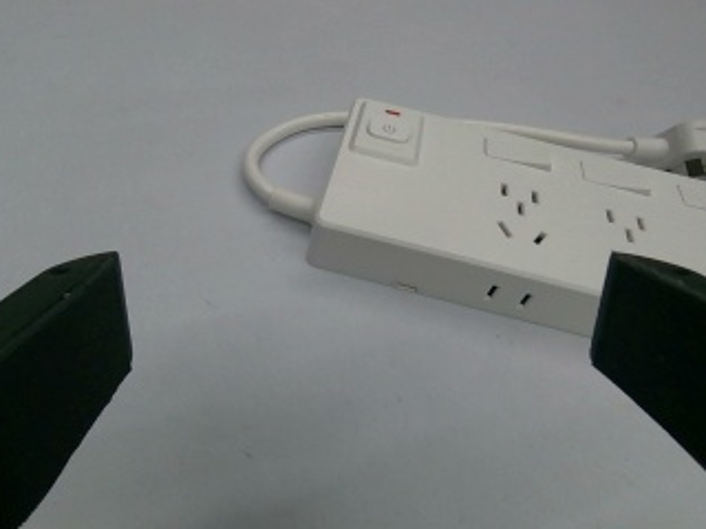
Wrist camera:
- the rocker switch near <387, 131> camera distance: 8.2 inches
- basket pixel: no basket in this image
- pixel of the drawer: not in this picture
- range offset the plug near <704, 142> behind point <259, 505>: 3.9 inches
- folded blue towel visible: N
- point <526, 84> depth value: 12.1 inches
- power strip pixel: <543, 225>
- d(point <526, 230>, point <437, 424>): 3.2 inches
